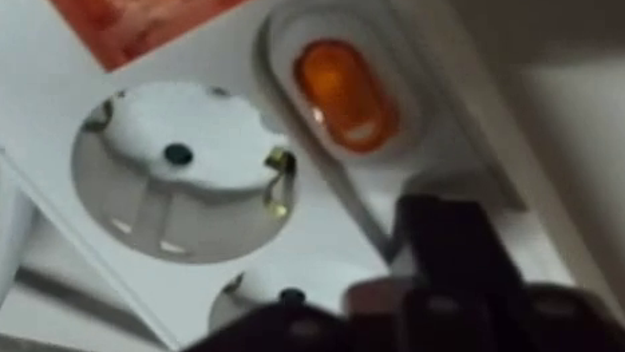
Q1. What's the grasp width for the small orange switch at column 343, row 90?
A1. About 0.012 metres across.

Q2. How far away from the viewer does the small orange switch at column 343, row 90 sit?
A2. 0.159 metres, roughly.

